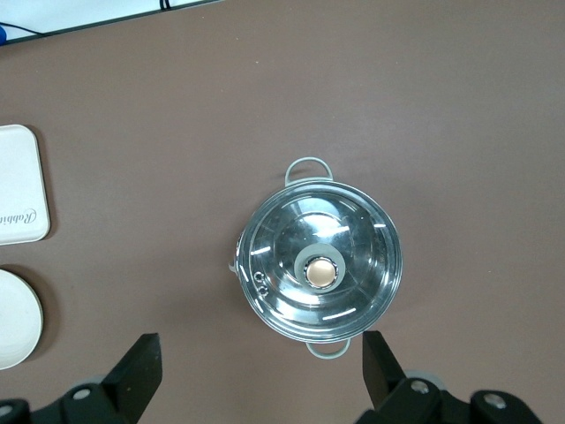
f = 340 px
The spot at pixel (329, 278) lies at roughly 45 centimetres from the camera.
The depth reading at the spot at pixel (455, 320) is 63 centimetres.
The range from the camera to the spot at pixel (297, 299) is 58 centimetres.
